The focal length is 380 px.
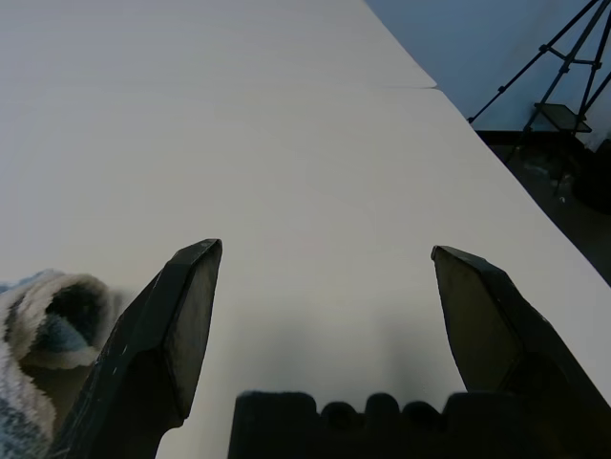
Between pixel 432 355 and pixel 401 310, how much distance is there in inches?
1.14

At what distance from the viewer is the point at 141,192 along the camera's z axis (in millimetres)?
262

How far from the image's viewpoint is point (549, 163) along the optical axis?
5.930 feet

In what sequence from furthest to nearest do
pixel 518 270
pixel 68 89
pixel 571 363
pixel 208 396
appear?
pixel 68 89
pixel 518 270
pixel 208 396
pixel 571 363

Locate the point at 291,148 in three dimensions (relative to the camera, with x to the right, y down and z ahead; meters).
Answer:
(-0.007, -0.067, 0.313)

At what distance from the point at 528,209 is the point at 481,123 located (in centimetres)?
168.8

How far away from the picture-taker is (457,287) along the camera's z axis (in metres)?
0.11

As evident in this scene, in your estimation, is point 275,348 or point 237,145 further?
point 237,145

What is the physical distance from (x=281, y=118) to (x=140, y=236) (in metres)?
0.17

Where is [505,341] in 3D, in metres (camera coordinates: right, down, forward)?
(0.046, 0.025, 0.083)

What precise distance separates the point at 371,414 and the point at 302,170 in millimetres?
246

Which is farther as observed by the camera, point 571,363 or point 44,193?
point 44,193

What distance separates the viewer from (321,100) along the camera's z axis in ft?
1.23

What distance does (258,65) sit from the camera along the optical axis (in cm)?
41.9

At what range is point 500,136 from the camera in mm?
1822

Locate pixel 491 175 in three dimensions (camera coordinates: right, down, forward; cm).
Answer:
(15.9, -4.5, 31.2)

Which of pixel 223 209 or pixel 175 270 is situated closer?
pixel 175 270

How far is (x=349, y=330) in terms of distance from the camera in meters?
0.20

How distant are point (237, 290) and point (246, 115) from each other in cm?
19.0

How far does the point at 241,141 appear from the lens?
31.5 cm

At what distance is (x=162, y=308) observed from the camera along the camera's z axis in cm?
8.3

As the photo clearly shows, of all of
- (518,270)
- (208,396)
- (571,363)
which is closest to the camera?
(571,363)

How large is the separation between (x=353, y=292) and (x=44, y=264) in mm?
180
